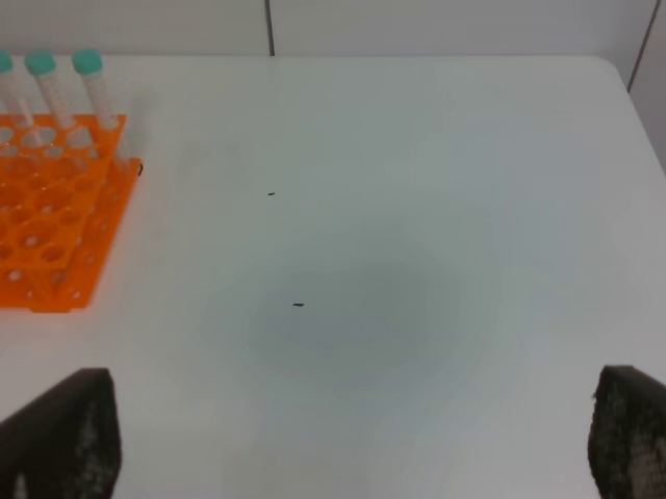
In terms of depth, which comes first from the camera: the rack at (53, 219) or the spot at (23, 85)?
rack at (53, 219)

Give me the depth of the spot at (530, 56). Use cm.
69.9

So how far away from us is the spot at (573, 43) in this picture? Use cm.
69.1

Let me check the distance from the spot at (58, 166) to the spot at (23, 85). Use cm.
21.8

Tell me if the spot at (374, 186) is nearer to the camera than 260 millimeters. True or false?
False.

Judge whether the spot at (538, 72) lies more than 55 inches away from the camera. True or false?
False.

